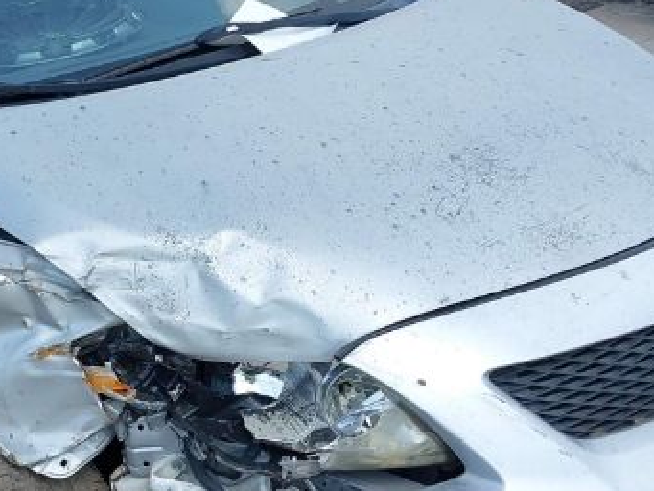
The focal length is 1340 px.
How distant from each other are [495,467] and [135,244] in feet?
2.33

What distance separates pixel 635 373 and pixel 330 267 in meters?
0.56

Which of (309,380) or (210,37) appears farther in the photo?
(210,37)

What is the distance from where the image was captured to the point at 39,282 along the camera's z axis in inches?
91.8

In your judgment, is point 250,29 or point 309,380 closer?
point 309,380

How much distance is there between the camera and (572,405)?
229 cm

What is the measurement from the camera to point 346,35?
3160mm

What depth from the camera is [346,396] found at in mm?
2248

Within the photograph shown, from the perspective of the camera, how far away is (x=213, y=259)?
2281 millimetres

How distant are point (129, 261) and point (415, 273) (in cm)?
49

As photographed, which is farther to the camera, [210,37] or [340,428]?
[210,37]

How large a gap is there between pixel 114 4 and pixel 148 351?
124 cm

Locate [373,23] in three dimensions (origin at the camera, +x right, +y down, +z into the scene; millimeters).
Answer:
(107, -530, 3246)

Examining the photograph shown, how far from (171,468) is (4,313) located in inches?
16.1

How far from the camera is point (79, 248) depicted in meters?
2.31

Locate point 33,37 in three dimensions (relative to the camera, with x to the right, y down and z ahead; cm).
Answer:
(-69, -49, 310)

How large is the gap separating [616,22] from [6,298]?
21.8 ft

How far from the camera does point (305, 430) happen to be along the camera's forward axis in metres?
2.22

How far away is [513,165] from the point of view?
8.48 feet

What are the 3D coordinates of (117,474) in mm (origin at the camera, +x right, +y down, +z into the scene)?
(-376, 413, 2391)

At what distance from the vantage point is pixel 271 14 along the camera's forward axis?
3.35 metres
